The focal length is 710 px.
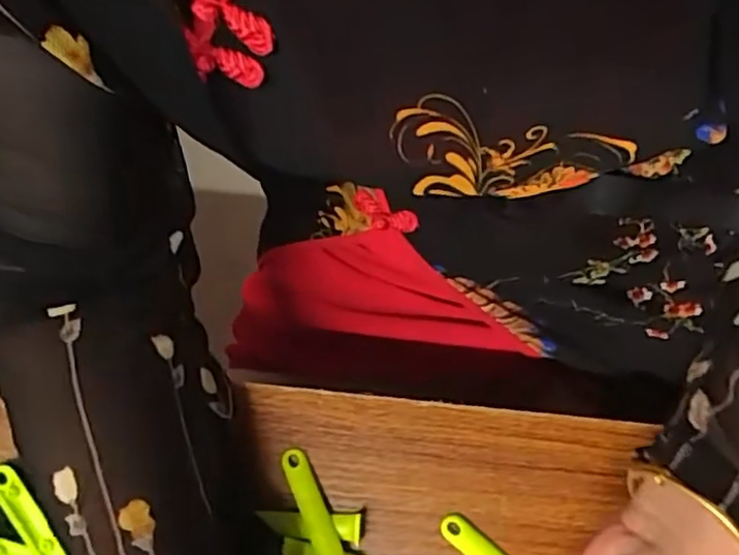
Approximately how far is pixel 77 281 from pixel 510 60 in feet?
0.772

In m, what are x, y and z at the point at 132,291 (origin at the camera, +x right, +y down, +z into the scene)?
(-0.119, 0.008, 0.379)

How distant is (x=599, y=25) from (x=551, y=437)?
0.758ft

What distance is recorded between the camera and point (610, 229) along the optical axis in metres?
0.430

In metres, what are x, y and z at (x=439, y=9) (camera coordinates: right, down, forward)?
(0.027, -0.100, 0.270)

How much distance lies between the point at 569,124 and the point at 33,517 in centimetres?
35.1

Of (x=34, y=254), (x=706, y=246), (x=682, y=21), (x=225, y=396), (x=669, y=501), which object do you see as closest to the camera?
(x=682, y=21)

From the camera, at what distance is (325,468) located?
0.410 metres

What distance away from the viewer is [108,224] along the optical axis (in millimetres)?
371

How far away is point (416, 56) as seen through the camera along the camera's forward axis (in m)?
0.291

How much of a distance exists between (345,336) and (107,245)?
0.241 meters

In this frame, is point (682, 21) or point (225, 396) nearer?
point (682, 21)

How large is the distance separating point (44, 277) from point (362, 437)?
0.604 ft

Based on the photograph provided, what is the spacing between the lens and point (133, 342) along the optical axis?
37.4cm

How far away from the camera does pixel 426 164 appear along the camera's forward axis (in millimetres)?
341

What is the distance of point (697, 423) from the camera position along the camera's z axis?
0.980 ft

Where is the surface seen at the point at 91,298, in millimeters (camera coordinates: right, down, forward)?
(-137, 11, 373)

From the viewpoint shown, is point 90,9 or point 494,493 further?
point 494,493

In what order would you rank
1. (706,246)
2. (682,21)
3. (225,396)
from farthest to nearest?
1. (706,246)
2. (225,396)
3. (682,21)

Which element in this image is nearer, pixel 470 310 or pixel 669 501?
pixel 669 501

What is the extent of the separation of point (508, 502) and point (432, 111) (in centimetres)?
21.9

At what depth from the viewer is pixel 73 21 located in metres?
0.292

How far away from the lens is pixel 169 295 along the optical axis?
1.329 ft
